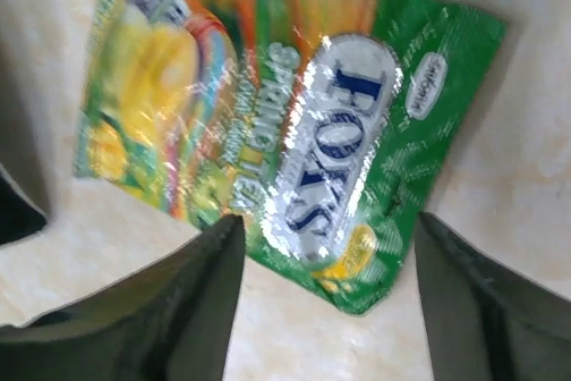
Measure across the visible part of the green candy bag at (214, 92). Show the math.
Physical size: about 15.1 cm
Endpoints: (89, 49), (439, 170)
Size in the image = sqrt((439 - 89)^2 + (170 - 49)^2) = 370 px
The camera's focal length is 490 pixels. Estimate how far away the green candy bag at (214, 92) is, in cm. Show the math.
Depth = focal length * physical size / size in the image = 490 * 15.1 / 370 = 20.0 cm
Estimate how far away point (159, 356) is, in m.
0.076
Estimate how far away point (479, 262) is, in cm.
10.4
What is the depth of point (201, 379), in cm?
9.9
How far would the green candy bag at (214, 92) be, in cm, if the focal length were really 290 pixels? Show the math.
Depth = focal length * physical size / size in the image = 290 * 15.1 / 370 = 11.8 cm
